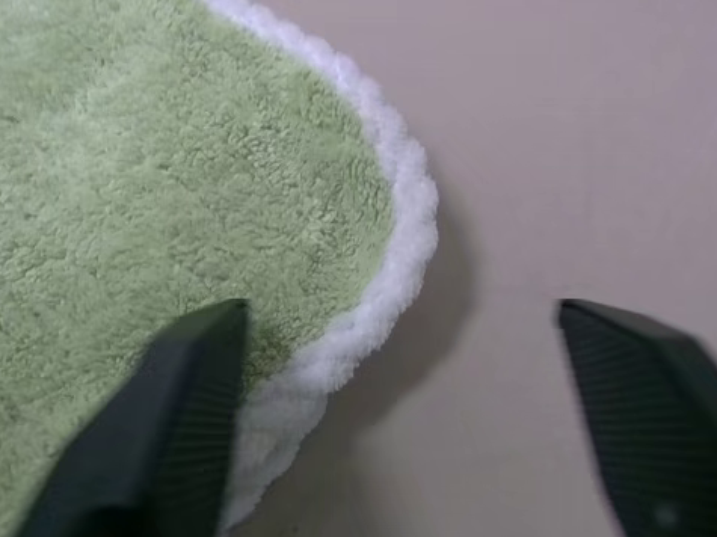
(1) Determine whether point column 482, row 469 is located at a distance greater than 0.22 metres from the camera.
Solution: No
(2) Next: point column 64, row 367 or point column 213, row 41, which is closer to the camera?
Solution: Point column 64, row 367
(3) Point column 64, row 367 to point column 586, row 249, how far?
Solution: 0.111 metres
